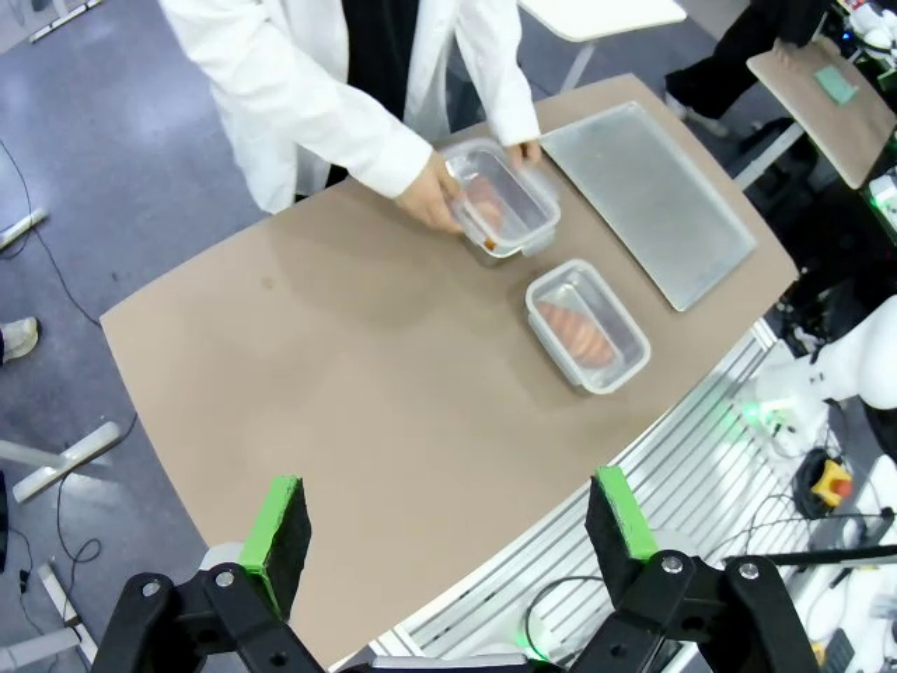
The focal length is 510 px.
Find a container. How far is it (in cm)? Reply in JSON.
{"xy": [586, 330], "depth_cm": 75.4}
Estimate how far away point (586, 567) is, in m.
0.788
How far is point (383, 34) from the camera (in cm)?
62.3
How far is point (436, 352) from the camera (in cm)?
71.8
